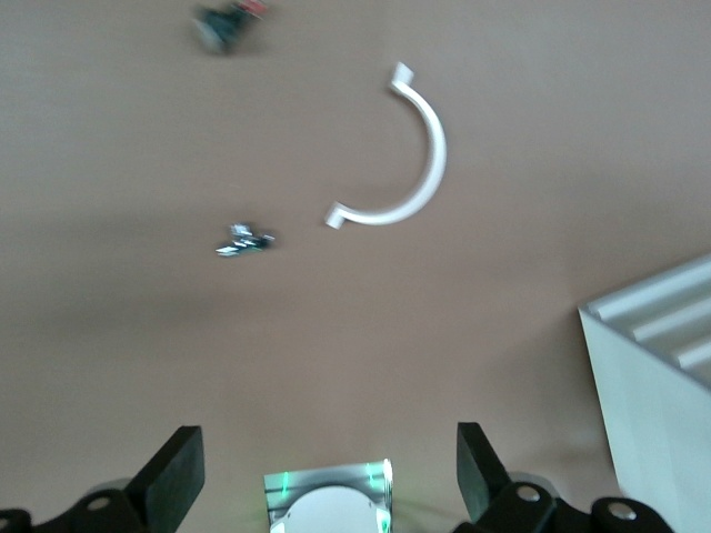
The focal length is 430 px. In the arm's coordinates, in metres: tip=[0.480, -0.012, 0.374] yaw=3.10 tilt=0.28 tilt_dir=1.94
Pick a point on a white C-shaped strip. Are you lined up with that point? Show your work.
White C-shaped strip: pixel (403, 210)
Where the gripper would land: (313, 217)
Gap right in the picture ≈ 0.106 m
Gap up in the picture ≈ 0.007 m
Picture right, in the arm's axes = (cos(yaw), sin(yaw)) = (cos(3.10), sin(3.10)) = (-0.999, 0.042)
Picture up, in the arm's axes = (-sin(yaw), cos(yaw)) = (-0.042, -0.999)
Move = gap right × picture right + gap up × picture up = 0.106 × (-0.999, 0.042) + 0.007 × (-0.042, -0.999) = (-0.106, -0.003) m
New position = tip + move = (0.480, -0.012) + (-0.106, -0.003) = (0.374, -0.015) m
Length of the move = √((-0.106)² + (-0.003)²) = 0.106 m
Lined up (within 0.02 m)? 0.106 ≥ 0.02, so no
